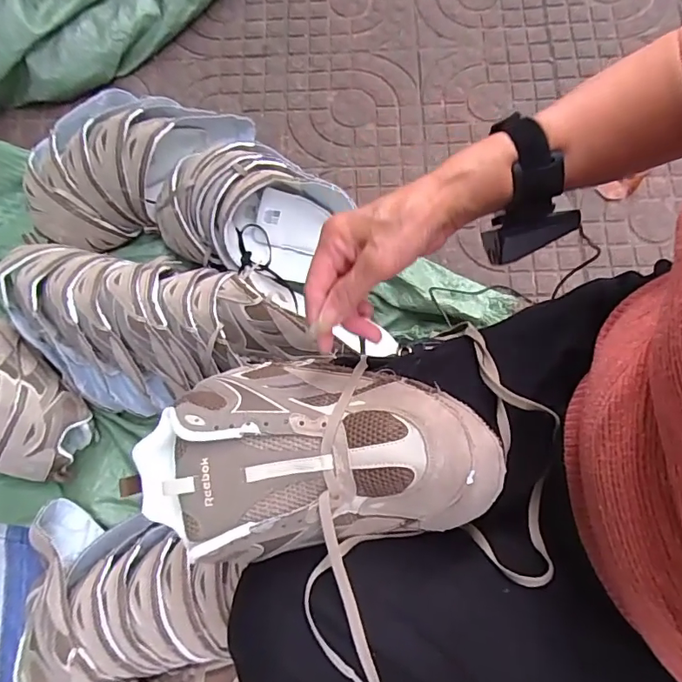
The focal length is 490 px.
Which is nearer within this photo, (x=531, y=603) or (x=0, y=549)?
(x=531, y=603)

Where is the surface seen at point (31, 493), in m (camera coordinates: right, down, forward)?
(-0.437, 0.216, 0.690)

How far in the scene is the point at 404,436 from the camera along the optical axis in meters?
0.338

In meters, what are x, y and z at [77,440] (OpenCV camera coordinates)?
(-0.390, 0.148, 0.724)

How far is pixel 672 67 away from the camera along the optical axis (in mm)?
304

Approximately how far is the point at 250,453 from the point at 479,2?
3.268 feet

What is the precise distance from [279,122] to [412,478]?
0.742m

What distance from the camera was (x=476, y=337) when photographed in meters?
0.405

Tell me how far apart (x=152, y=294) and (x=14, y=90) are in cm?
48.6

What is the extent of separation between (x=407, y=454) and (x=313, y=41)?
0.863 m

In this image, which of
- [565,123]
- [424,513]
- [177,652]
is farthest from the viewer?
[177,652]

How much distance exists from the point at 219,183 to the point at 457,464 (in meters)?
0.518

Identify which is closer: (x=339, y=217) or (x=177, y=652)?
(x=339, y=217)

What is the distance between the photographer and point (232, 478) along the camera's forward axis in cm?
35.2

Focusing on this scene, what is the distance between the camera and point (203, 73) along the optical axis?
0.890m

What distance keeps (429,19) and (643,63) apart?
752 millimetres

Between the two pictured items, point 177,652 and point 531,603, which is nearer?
point 531,603

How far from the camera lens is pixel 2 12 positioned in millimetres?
774

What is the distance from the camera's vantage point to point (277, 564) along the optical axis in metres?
0.375

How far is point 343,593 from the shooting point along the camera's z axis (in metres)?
0.342

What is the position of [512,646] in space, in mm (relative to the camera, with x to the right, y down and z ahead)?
(116, 206, 329)

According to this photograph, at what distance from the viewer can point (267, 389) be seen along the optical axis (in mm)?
388

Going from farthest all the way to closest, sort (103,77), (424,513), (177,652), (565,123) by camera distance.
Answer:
(103,77)
(177,652)
(424,513)
(565,123)
